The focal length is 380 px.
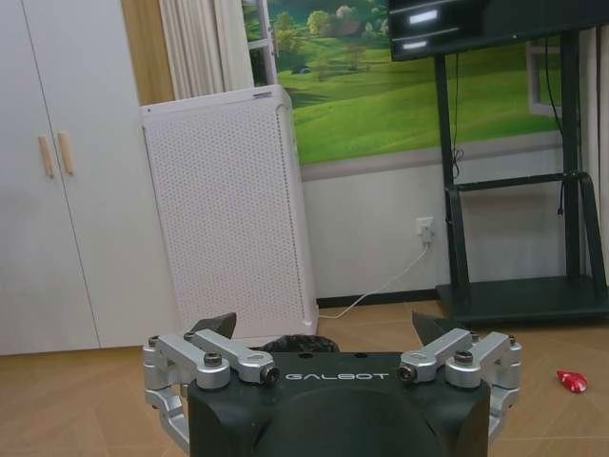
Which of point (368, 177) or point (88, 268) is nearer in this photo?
point (88, 268)

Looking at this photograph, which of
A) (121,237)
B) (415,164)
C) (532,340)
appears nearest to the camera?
(532,340)

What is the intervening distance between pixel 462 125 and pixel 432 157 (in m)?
0.20

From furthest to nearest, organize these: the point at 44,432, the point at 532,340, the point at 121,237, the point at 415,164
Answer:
1. the point at 415,164
2. the point at 121,237
3. the point at 532,340
4. the point at 44,432

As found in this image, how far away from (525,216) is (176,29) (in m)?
1.89

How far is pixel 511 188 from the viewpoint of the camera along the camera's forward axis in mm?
1833

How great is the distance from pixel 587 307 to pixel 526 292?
256 mm

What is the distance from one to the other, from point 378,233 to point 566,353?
0.94 m

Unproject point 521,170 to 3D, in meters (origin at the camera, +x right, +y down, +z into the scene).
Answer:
(1.042, -0.299, 1.800)

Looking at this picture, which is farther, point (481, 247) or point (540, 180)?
point (481, 247)

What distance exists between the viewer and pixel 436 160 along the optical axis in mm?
1844

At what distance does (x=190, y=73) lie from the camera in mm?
1736

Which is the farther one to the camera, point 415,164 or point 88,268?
point 415,164

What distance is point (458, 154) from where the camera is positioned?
182.6cm

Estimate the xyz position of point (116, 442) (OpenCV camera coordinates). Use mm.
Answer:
(-589, 652, 1158)

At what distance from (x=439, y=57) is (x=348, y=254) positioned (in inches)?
39.97

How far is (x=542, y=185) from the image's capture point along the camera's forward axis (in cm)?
180.2

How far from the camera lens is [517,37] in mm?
1487

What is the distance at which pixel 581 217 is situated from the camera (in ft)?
5.61

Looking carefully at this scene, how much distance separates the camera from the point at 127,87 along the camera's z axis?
146.3cm

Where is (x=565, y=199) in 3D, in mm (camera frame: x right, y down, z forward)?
(1174, -151, 1683)

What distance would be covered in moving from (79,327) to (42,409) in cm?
36.6

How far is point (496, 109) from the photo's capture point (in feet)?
5.80
